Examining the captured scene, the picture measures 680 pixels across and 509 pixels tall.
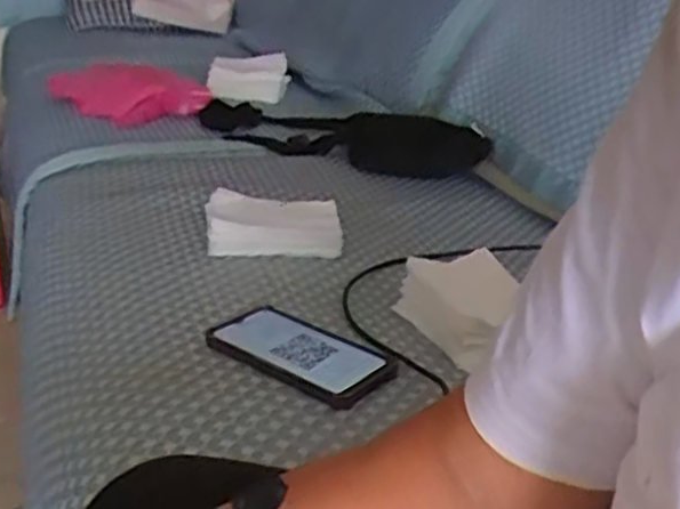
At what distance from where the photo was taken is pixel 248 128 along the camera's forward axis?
1.369 metres

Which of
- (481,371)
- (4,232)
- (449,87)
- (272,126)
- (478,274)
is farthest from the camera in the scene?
(4,232)

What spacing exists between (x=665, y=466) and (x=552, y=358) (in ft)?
0.228

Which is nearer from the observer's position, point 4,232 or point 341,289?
point 341,289

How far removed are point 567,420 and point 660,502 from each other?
7.2cm

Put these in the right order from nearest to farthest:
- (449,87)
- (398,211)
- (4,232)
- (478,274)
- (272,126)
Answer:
1. (478,274)
2. (398,211)
3. (449,87)
4. (272,126)
5. (4,232)

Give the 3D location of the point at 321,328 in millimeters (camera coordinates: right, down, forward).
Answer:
(-17, 69, 750)

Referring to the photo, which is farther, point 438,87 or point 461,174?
point 438,87

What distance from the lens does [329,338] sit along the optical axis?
72.2cm

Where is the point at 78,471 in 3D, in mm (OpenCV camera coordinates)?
(-193, 161, 601)

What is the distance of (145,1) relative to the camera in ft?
6.319

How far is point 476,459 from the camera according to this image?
320 mm

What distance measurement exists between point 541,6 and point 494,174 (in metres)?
0.280

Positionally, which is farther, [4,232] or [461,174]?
[4,232]

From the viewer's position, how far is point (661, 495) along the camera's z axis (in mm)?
220

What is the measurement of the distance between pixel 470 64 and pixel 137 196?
1.765 ft

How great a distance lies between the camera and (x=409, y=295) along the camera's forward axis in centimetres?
80.5

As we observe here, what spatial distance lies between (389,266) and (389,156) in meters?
0.340

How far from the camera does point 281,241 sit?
2.972ft

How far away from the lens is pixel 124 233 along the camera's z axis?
40.63 inches

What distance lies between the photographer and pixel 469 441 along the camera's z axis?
1.067ft

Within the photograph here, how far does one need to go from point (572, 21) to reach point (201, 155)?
1.895ft

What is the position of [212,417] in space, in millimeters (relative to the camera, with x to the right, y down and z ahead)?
(-97, 123, 612)
